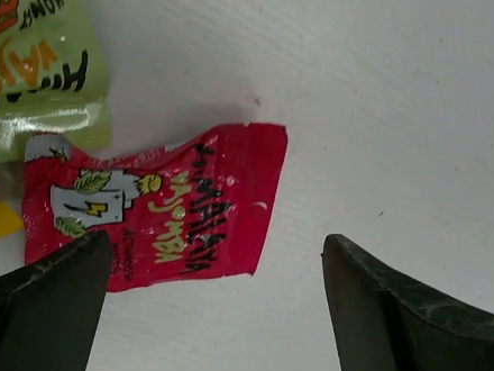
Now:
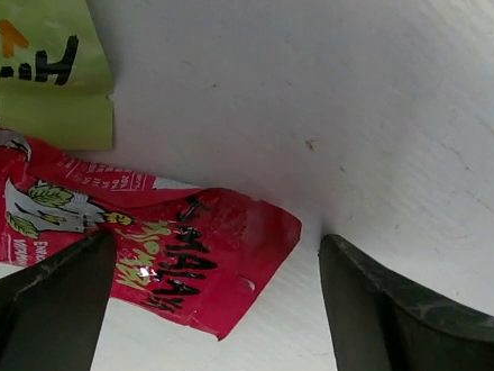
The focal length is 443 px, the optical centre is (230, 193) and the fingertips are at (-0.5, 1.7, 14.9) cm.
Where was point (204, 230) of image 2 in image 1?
[214, 175]
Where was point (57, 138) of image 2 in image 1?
[77, 142]
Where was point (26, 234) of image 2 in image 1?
[75, 235]
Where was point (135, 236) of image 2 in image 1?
[165, 202]
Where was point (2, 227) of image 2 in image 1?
[54, 236]
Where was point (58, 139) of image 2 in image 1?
[78, 143]
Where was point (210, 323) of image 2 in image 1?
[240, 262]
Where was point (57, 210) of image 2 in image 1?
[101, 194]
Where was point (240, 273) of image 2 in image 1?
[252, 200]
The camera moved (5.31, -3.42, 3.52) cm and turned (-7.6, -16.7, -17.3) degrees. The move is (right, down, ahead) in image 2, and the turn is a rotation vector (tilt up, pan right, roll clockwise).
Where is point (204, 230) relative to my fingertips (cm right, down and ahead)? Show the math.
Same point in image 1: (214, 175)
Lens distortion: small
Without the rotation = (214, 175) rotated by (7.6, 16.7, 17.3) degrees = (360, 130)
Shift in x = 360 - 204 = 156 px
Pixels from centre = 360 - 230 = 130 px
Depth = (focal length * move right - pixels from centre * move ahead) / shift = (443 * 5.31 - 130 * 3.52) / 156 = (2352.33 - 457.6) / 156 = 1894.73 / 156 = 12.1 cm
Right of the camera = (x - centre x) * depth / focal length = (204 - 230) * 12.1 / 443 = -0.7 cm
Down from the camera = (y - centre y) * depth / focal length = (230 - 193) * 12.1 / 443 = 1.0 cm
From the fingertips = (right, down, depth) - fingertips = (-0.7, 1.0, 12.1) - (-0.5, 1.7, 14.9) = (-0.2, -0.7, -2.8) cm
Would closing now pinch that exact spot? no
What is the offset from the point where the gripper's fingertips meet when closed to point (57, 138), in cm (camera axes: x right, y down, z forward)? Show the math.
Same point in image 1: (77, 142)
Lens distortion: small
Without the rotation = (77, 142) rotated by (7.6, 16.7, 17.3) degrees = (238, 62)
Shift in x = 238 - 57 = 181 px
Pixels from centre = 238 - 230 = 8 px
Depth = (focal length * move right - pixels from centre * move ahead) / shift = (443 * 5.31 - 8 * 3.52) / 181 = (2352.33 - 28.16) / 181 = 2324.17 / 181 = 12.8 cm
Right of the camera = (x - centre x) * depth / focal length = (57 - 230) * 12.8 / 443 = -5.0 cm
Down from the camera = (y - centre y) * depth / focal length = (138 - 193) * 12.8 / 443 = -1.6 cm
From the fingertips = (right, down, depth) - fingertips = (-5.0, -1.6, 12.8) - (-0.5, 1.7, 14.9) = (-4.5, -3.3, -2.1) cm
Would closing now pinch that exact spot? no
